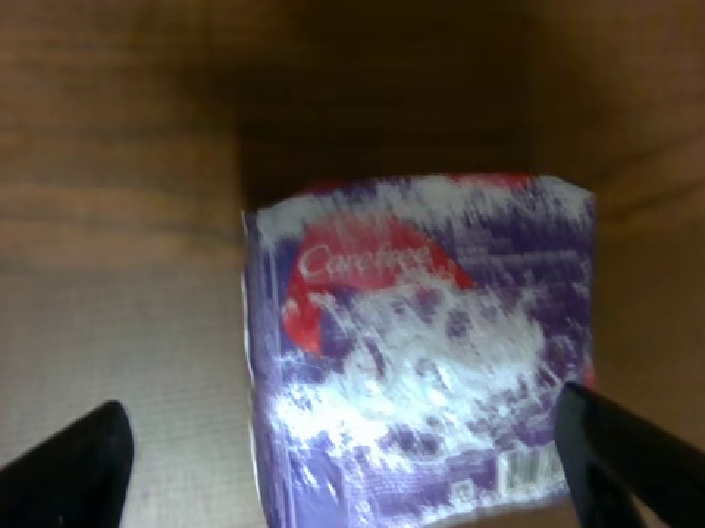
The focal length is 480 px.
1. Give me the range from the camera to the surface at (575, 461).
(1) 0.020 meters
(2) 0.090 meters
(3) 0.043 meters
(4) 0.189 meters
(2) 0.090 meters
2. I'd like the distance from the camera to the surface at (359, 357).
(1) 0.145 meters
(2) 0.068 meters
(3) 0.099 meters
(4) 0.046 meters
(1) 0.145 meters
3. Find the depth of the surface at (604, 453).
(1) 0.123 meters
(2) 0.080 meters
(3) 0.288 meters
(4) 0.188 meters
(2) 0.080 meters
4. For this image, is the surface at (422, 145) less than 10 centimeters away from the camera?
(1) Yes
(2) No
(2) No
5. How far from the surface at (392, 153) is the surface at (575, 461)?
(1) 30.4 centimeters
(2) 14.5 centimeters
(2) 14.5 centimeters
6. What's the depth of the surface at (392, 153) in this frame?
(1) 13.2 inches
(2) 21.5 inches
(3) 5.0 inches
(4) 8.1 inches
(4) 8.1 inches
